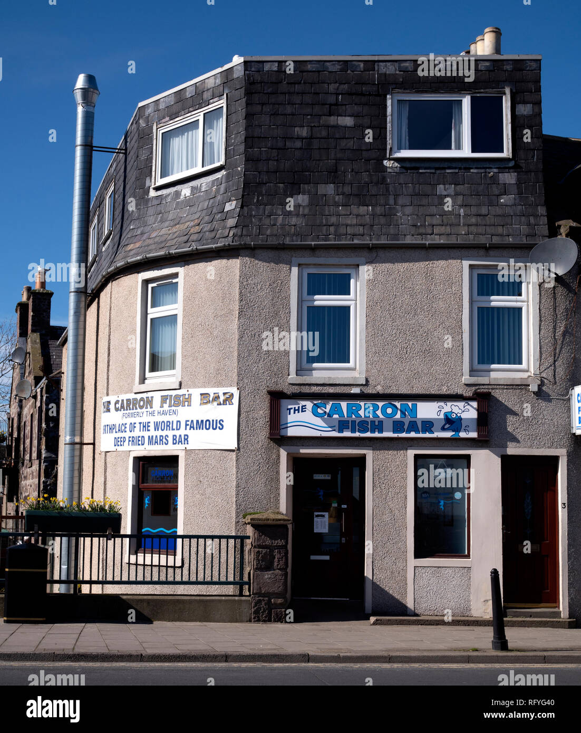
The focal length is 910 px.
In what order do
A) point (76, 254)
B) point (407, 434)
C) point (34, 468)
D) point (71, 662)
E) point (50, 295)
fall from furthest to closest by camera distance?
point (50, 295), point (34, 468), point (76, 254), point (407, 434), point (71, 662)

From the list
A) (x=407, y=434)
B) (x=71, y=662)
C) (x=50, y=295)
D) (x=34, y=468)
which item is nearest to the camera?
(x=71, y=662)

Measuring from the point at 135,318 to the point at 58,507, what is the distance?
147 inches

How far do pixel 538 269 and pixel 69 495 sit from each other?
31.5 feet

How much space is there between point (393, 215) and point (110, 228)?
6717 mm

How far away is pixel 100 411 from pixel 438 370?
21.8 ft

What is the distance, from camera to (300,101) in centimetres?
1555

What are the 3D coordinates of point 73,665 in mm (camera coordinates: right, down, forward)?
(-2441, 3358, 10227)

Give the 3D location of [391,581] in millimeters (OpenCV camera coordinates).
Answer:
(1619, 3436, 14539)

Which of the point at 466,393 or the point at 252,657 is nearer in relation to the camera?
the point at 252,657

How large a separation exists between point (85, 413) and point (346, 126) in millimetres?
8115

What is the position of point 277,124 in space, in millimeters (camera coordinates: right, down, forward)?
(-229, -4118, 15492)

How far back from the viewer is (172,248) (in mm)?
15883

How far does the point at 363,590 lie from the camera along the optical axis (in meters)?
15.1

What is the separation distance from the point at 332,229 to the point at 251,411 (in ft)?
10.8

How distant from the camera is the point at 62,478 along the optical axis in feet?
67.2

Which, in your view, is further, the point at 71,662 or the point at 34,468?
the point at 34,468

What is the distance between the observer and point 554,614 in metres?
14.5

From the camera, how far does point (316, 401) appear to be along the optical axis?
48.5 feet

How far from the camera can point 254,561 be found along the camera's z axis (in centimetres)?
1359

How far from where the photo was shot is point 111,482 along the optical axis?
54.6ft

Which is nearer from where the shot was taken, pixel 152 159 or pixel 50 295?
pixel 152 159

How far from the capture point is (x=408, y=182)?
15.3m
